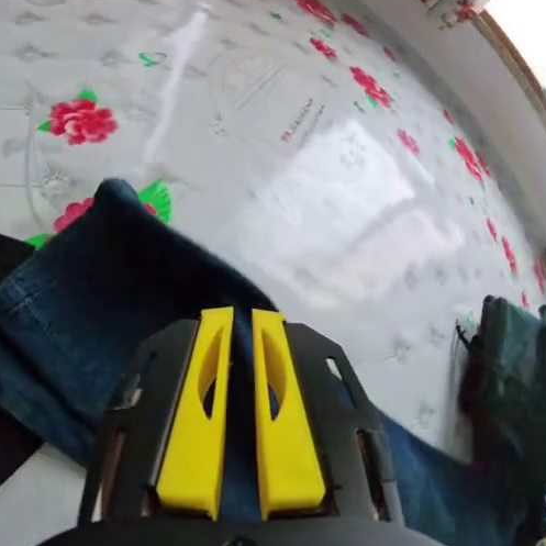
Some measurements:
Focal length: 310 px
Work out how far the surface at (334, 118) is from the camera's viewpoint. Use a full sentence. From where the picture was taken, the surface at (334, 118) is about 52.8 centimetres away.
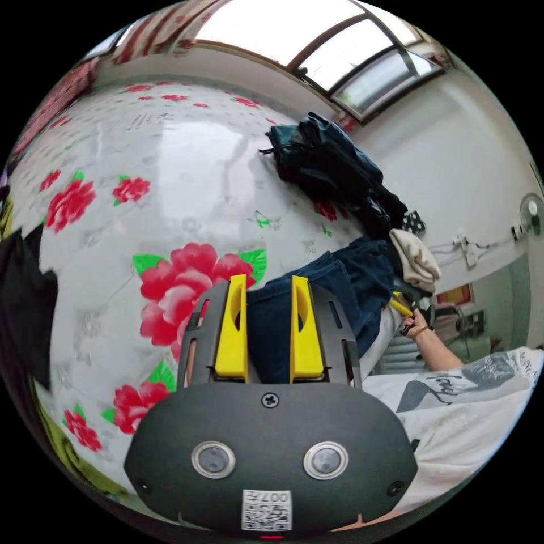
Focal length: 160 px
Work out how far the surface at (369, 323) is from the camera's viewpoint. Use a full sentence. From where the picture was taken, the surface at (369, 323) is about 34.9 centimetres away.
